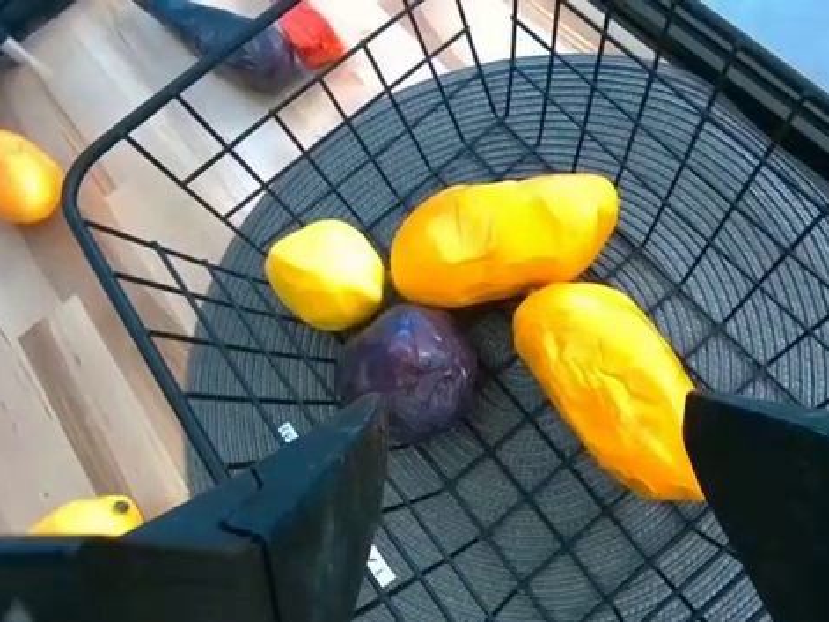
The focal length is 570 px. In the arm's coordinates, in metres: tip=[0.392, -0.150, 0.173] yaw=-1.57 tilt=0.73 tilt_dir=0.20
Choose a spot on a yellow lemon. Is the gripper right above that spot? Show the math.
Yellow lemon: pixel (326, 272)
Spot straight below the gripper: (573, 483)
Error right in the picture ~ -0.113 m
Error up in the picture ~ 0.098 m
Picture right, in the arm's axes = (cos(yaw), sin(yaw)) = (cos(-1.57), sin(-1.57)) = (0.001, -1.000)
Picture up, in the arm's axes = (-sin(yaw), cos(yaw)) = (1.000, 0.001)
Move = error right * picture right + error up * picture up = -0.113 * (0.001, -1.000) + 0.098 * (1.000, 0.001) = (0.098, 0.113) m
Target = tip + move = (0.392, -0.150) + (0.098, 0.113) = (0.490, -0.037) m
Length of the move = sqrt(0.098**2 + 0.113**2) = 0.150 m
Lined up (within 0.02 m)? 0.150 >= 0.02, so no
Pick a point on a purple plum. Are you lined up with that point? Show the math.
Purple plum: pixel (414, 369)
Spot straight below the gripper: (573, 483)
Error right in the picture ~ -0.064 m
Error up in the picture ~ 0.045 m
Picture right, in the arm's axes = (cos(yaw), sin(yaw)) = (cos(-1.57), sin(-1.57)) = (0.001, -1.000)
Picture up, in the arm's axes = (-sin(yaw), cos(yaw)) = (1.000, 0.001)
Move = error right * picture right + error up * picture up = -0.064 * (0.001, -1.000) + 0.045 * (1.000, 0.001) = (0.045, 0.064) m
Target = tip + move = (0.392, -0.150) + (0.045, 0.064) = (0.437, -0.086) m
Length of the move = sqrt(0.045**2 + 0.064**2) = 0.078 m
Lined up (within 0.02 m)? 0.078 >= 0.02, so no
